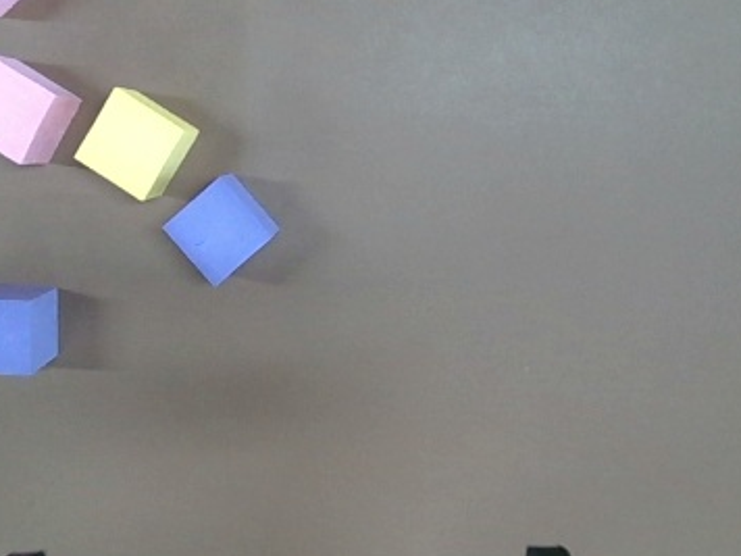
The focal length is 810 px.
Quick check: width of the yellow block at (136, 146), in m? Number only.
0.068

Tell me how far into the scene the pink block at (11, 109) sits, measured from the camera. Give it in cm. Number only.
59.6

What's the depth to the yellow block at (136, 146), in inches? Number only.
23.5

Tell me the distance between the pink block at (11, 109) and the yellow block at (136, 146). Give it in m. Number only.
0.097

